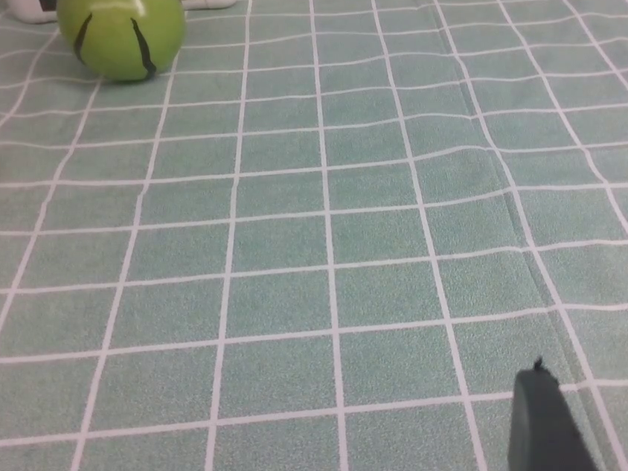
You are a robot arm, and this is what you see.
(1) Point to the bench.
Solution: not in this picture
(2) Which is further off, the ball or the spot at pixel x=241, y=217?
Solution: ball
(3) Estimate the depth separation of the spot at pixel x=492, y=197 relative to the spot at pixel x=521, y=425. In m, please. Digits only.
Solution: 0.250
